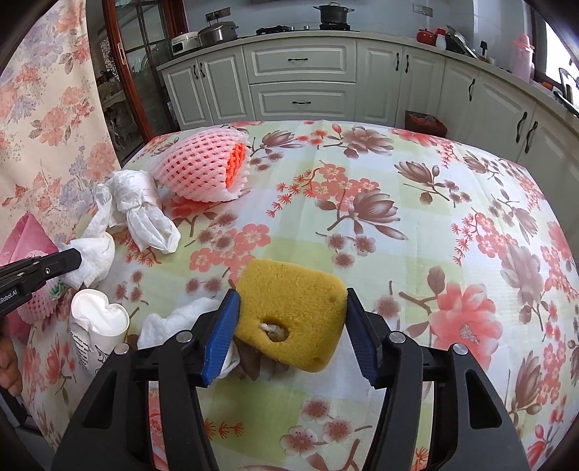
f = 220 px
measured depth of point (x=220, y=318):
9 centimetres
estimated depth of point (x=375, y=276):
16 centimetres
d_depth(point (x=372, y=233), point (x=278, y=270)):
5 centimetres
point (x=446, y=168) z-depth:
23 centimetres
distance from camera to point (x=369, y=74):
107 centimetres
